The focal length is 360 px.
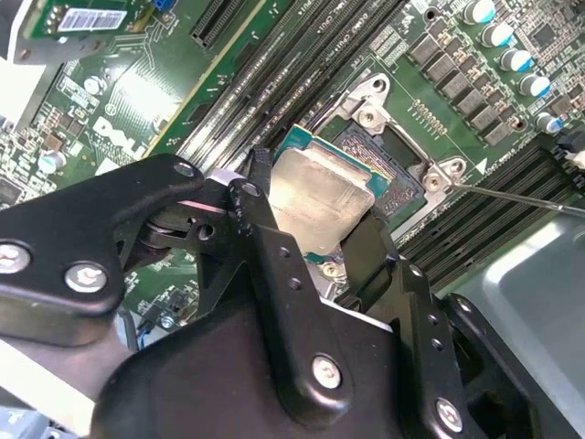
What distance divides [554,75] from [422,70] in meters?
0.058

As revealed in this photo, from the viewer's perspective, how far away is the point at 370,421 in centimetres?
6.5

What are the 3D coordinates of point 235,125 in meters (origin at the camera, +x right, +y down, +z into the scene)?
(-0.025, -0.041, 0.163)

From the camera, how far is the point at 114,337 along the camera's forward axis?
0.205 feet

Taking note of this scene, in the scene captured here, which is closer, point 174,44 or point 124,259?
point 124,259

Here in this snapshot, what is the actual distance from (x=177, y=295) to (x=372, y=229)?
13.1cm

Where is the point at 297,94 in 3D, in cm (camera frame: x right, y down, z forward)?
(0.3, -5.3, 15.7)

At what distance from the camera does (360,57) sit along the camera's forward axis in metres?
0.151

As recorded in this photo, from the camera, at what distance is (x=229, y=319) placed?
70 millimetres

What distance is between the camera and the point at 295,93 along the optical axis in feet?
0.515

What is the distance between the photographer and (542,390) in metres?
0.090

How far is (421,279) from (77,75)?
6.40 inches

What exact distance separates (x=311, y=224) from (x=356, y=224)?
20 mm

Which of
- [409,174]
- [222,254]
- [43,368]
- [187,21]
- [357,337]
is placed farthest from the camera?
[409,174]

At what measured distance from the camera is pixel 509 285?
19.1cm

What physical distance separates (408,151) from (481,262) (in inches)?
3.20

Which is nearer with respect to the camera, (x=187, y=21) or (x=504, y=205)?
(x=187, y=21)

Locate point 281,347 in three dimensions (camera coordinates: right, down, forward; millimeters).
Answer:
(-2, 23, 64)

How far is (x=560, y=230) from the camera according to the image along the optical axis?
0.187 metres

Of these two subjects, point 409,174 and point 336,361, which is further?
point 409,174

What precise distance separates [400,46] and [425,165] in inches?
2.15

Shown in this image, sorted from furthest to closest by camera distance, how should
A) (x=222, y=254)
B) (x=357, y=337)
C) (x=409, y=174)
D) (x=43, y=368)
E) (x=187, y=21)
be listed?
(x=409, y=174) > (x=187, y=21) > (x=222, y=254) > (x=357, y=337) > (x=43, y=368)

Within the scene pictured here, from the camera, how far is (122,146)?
171 millimetres
